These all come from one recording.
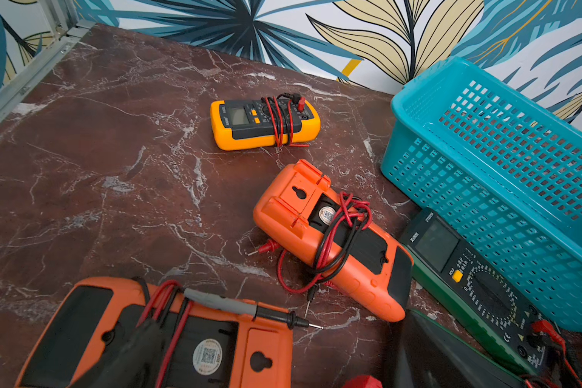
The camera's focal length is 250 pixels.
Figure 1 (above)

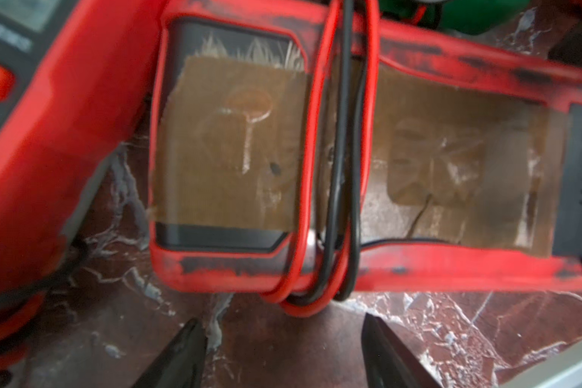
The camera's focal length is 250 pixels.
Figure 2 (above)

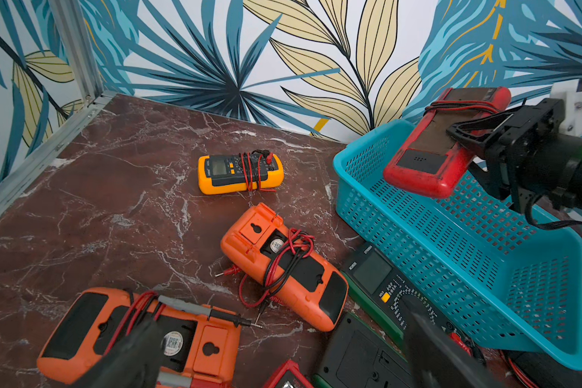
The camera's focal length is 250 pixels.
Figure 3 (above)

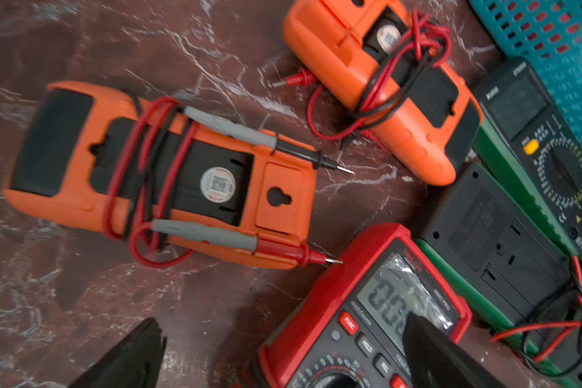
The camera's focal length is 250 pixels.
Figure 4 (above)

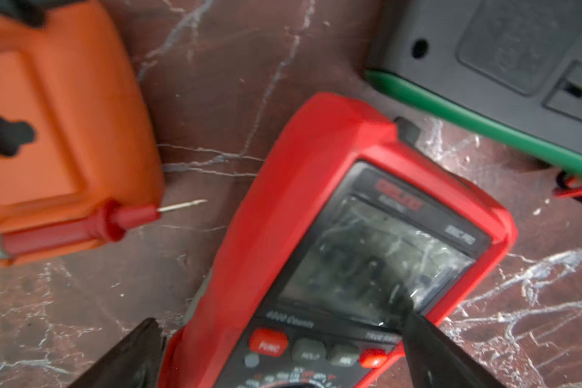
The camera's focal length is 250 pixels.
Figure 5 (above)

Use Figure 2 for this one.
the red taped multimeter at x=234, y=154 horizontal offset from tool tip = 14 millimetres left
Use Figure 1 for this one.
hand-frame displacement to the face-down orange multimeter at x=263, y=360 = 15 millimetres left / 107 millimetres down / 51 millimetres forward
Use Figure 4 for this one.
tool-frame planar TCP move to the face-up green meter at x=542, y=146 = 232 millimetres right / 13 millimetres up
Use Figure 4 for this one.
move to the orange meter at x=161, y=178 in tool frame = 69 millimetres left / 26 millimetres up / 67 millimetres forward
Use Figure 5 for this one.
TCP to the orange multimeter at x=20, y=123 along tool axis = 11 millimetres
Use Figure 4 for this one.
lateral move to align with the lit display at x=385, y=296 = 63 millimetres right
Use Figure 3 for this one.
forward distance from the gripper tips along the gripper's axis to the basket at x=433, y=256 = 194 millimetres
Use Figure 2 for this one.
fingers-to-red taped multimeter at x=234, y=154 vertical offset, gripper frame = 63 millimetres up
